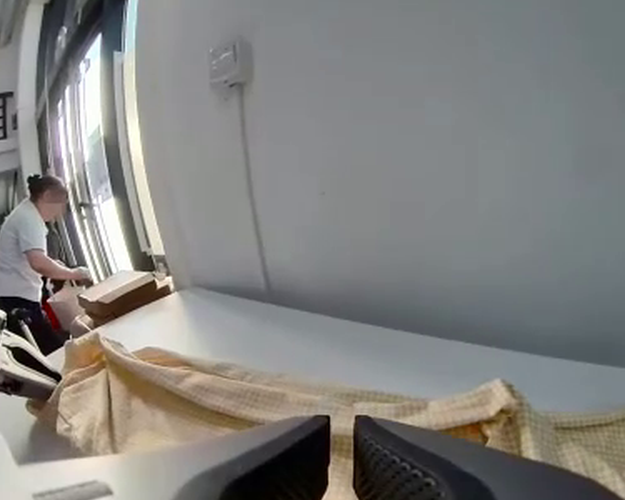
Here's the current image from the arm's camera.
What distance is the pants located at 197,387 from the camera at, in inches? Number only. 10.1
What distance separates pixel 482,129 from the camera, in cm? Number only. 29.7
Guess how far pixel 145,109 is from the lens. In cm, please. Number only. 63.7
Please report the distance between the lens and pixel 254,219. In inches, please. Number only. 21.6
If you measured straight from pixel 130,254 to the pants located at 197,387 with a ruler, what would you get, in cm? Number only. 159.4
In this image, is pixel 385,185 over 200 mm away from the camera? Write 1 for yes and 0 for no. 1
